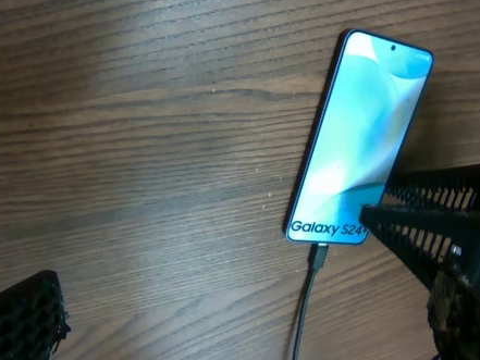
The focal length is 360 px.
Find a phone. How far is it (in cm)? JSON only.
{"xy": [381, 66], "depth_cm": 23.9}
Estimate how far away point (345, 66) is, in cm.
23.2
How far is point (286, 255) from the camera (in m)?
0.287
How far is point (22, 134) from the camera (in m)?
0.199
